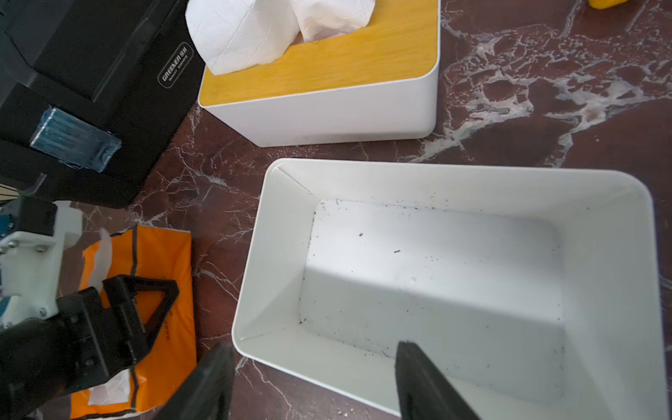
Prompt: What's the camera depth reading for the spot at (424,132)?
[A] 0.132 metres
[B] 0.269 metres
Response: B

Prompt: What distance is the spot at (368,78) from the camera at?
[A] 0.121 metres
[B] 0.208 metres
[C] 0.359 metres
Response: B

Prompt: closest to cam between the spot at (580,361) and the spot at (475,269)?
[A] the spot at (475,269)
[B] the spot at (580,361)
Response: B

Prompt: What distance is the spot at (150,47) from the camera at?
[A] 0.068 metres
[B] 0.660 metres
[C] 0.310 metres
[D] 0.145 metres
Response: C

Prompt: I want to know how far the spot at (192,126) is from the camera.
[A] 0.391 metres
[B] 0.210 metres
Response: A

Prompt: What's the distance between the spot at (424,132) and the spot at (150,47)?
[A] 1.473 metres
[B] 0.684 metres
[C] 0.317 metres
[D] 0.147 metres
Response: C

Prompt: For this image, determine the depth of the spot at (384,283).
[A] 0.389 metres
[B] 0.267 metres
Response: B

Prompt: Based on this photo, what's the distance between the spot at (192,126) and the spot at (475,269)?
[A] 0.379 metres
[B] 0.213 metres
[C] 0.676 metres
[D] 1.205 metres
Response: A

